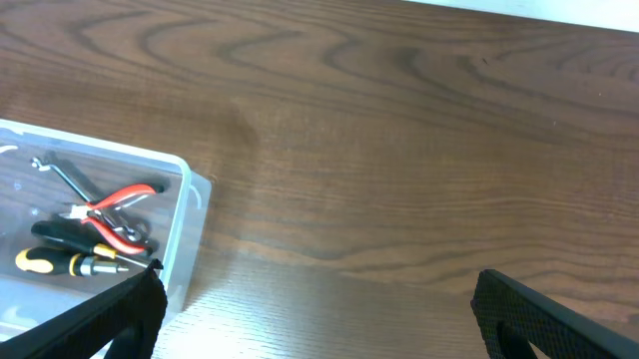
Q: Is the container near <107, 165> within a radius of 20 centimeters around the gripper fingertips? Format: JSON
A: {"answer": false}
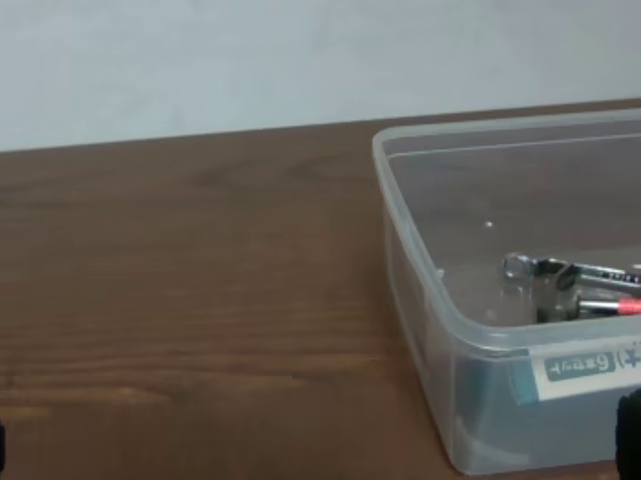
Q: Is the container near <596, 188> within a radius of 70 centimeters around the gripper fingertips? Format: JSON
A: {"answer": true}
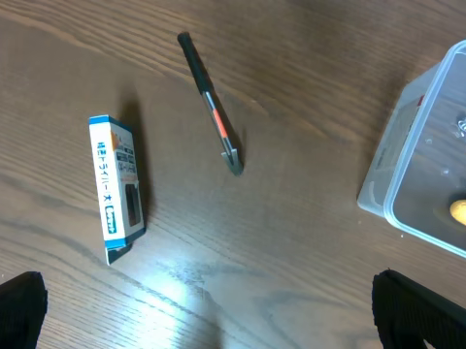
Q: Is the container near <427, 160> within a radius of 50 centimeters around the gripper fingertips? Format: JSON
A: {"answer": true}
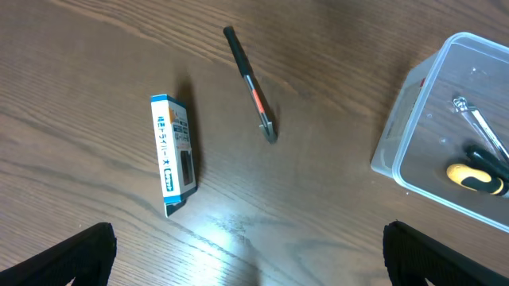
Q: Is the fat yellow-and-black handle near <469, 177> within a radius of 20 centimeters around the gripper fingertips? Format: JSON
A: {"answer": false}
